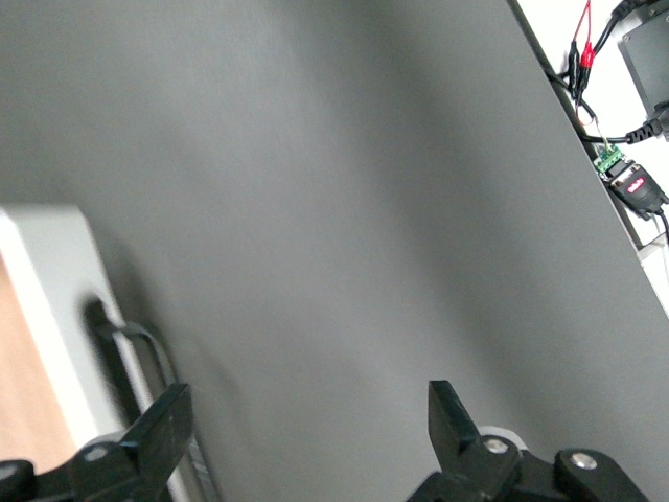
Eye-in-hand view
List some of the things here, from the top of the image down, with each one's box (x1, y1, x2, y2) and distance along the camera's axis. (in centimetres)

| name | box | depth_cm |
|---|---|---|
| black power cable | [545, 70, 669, 144] | 43.6 |
| green terminal block | [594, 145, 624, 175] | 43.7 |

